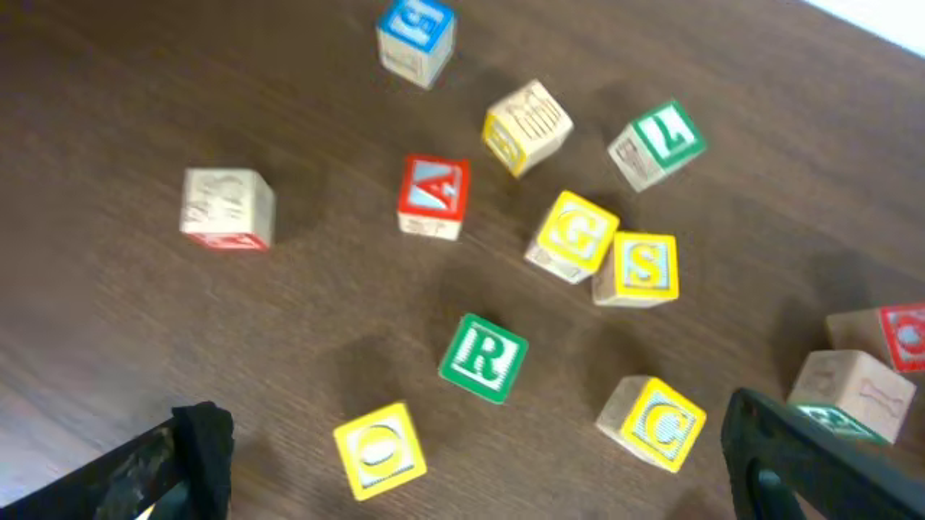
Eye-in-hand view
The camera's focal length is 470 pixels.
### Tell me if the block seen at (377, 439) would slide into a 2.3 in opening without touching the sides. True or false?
True.

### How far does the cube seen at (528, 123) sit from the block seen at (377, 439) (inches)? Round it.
6 in.

